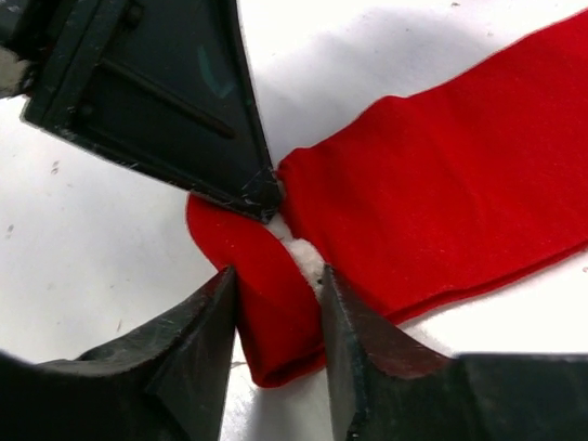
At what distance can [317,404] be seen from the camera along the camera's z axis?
13.6cm

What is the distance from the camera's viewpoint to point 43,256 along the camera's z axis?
213 mm

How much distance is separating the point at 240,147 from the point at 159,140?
1.09 inches

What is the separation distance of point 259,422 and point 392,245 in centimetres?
7.4

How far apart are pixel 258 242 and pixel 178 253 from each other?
0.050 m

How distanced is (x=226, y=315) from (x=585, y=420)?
10.4 cm

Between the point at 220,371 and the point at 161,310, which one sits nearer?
the point at 220,371

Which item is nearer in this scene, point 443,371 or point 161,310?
point 443,371

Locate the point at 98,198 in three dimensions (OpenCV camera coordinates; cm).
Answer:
(-10.0, -1.1, 21.7)

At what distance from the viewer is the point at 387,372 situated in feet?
0.204

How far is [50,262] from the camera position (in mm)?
209

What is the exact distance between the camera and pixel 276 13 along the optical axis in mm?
218

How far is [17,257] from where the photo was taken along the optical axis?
0.219 metres

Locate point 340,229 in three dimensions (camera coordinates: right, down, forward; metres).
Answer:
(0.016, 0.003, 0.150)

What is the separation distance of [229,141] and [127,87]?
3.6 centimetres

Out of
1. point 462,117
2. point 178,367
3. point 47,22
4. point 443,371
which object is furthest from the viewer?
point 462,117

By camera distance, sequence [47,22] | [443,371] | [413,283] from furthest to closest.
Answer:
[413,283] > [47,22] > [443,371]

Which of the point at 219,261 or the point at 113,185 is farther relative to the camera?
the point at 113,185

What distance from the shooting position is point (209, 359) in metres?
0.101

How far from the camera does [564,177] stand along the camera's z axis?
0.448ft

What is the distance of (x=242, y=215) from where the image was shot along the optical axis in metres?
0.158

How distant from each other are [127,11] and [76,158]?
0.151 metres

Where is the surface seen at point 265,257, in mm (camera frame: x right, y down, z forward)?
(-10, 13, 147)
